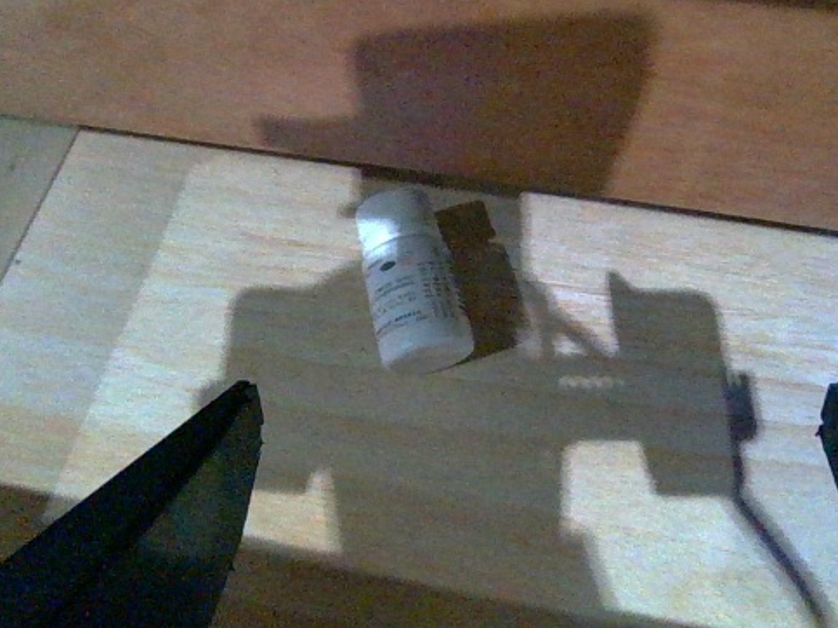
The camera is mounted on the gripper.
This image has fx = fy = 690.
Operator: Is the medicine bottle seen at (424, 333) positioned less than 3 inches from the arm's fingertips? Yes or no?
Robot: no
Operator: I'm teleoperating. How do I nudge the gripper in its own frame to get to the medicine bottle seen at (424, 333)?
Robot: left 1.0 inches, down 2.2 inches, forward 3.6 inches
